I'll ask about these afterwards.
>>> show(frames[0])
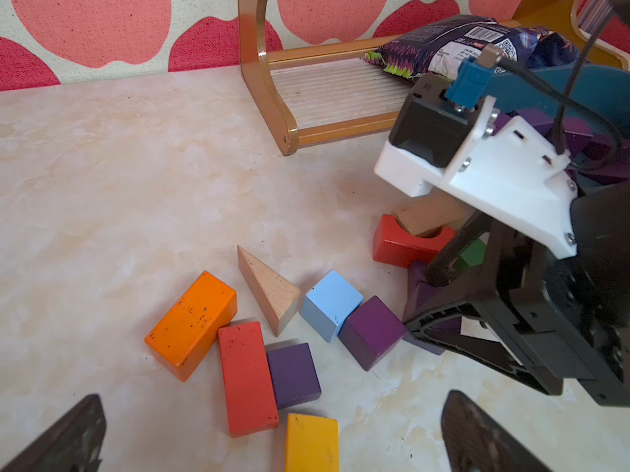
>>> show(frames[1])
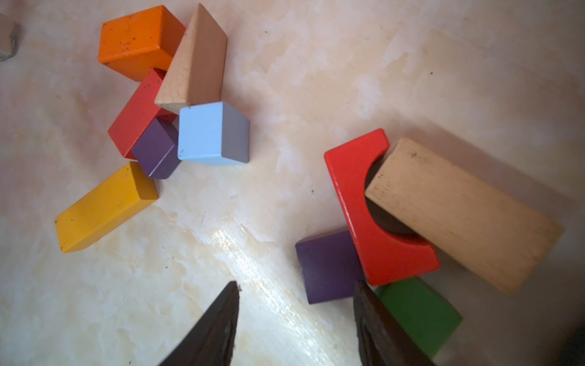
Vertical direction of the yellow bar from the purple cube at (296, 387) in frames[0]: down
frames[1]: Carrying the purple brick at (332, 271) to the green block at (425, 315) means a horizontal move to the right in the frame.
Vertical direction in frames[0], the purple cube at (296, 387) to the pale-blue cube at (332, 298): up.
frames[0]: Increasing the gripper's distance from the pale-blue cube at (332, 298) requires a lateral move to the left.
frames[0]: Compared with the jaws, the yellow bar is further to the right in the image.
